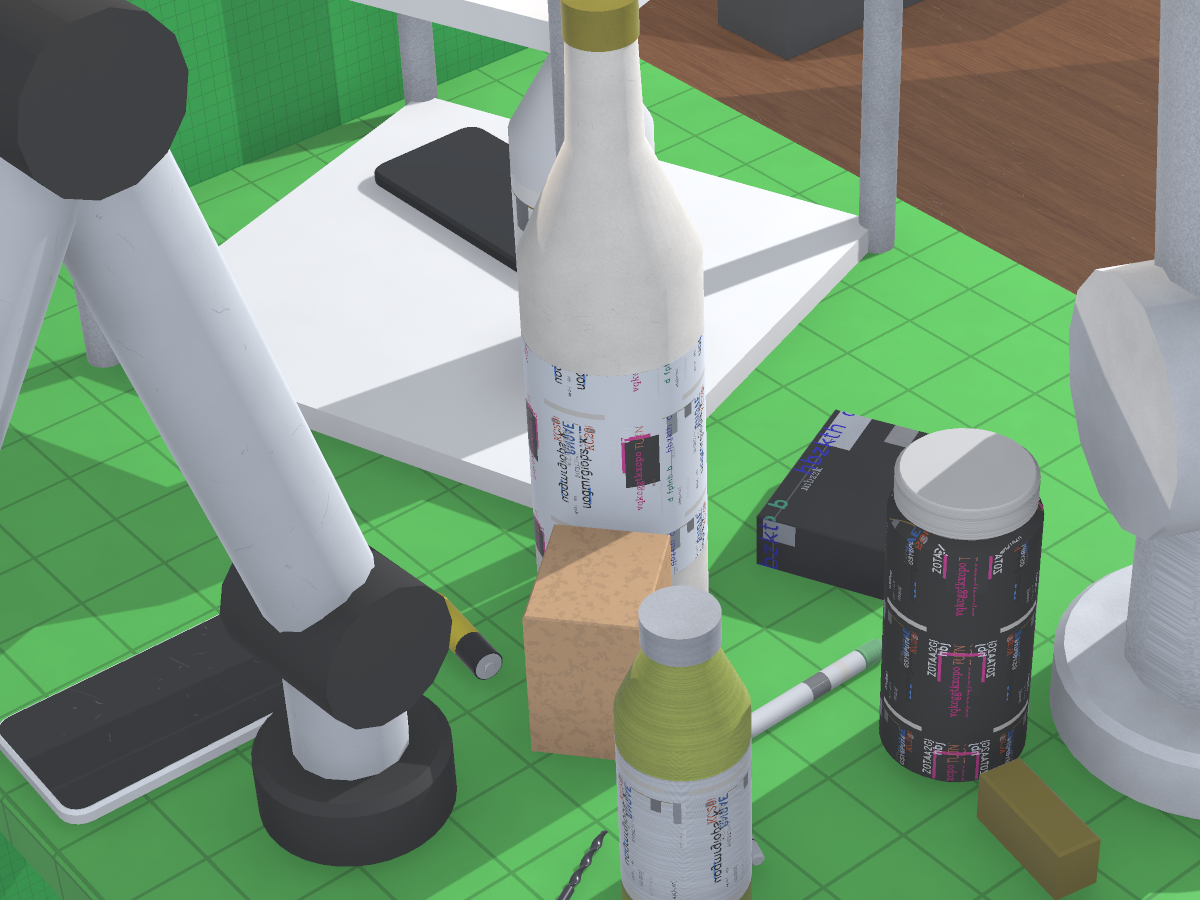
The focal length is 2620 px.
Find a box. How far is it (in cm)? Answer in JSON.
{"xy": [835, 505], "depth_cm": 118.0}
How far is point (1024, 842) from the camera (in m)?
1.03
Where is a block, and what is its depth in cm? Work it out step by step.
Location: (1038, 828)
Edges: (985, 772), (1091, 884)
Size in pixels = √((1091 - 985)² + (884 - 772)²) = 154 px
Real size ≈ 5.9 cm
Depth = focal length × real size / size in pixels = 2620 × 5.9 / 154 = 100.4 cm
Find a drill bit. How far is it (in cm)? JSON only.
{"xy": [582, 866], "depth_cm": 104.0}
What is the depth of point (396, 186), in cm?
143.3
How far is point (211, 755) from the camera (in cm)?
109.9
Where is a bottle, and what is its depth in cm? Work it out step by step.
Location: (614, 314)
Edges: (519, 298), (703, 295)
Size in pixels = √((703 - 519)² + (298 - 295)²) = 184 px
Real size ≈ 7.4 cm
Depth = focal length × real size / size in pixels = 2620 × 7.4 / 184 = 105.4 cm
